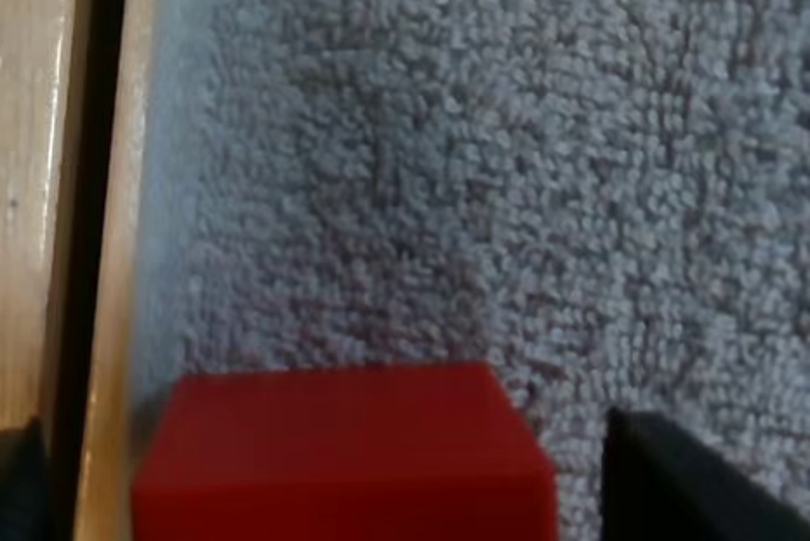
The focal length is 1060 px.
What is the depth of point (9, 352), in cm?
13.8
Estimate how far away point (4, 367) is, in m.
0.14
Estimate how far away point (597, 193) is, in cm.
13.1
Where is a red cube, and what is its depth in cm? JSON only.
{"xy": [360, 482], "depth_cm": 9.7}
